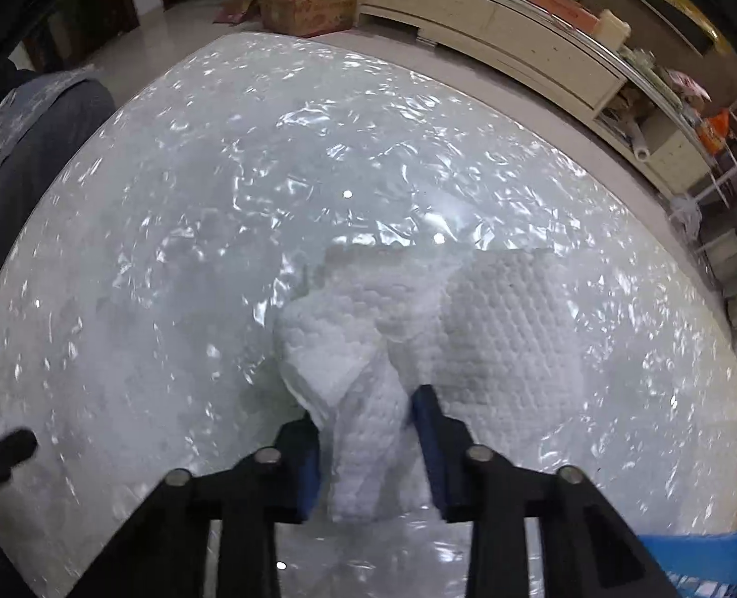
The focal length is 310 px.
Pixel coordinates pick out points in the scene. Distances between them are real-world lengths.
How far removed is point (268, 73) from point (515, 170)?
20.4cm

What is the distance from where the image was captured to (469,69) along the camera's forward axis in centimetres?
96.8

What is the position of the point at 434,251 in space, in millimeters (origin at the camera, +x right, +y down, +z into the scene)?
(34, -24, 153)

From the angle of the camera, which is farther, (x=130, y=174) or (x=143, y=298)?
(x=130, y=174)

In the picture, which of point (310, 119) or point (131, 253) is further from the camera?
point (310, 119)

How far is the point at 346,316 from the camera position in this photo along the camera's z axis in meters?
0.100

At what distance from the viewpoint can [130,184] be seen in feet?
0.483

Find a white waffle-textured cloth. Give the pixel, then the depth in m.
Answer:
[497, 317], 0.104 m

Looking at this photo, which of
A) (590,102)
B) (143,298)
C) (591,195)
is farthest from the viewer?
(590,102)

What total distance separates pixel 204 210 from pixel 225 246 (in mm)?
29

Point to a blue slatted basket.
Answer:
[713, 568]

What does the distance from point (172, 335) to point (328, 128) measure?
0.150m

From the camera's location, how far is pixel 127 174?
150mm

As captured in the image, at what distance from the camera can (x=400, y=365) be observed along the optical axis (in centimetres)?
10.1

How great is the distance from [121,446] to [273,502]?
11.1 centimetres

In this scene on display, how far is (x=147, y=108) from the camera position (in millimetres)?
172

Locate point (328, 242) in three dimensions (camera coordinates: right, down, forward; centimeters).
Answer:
(-1.9, -2.8, 14.8)

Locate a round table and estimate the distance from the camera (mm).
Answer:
[194,200], 148 mm

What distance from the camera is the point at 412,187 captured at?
0.165 meters

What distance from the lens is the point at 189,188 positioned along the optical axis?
150 mm
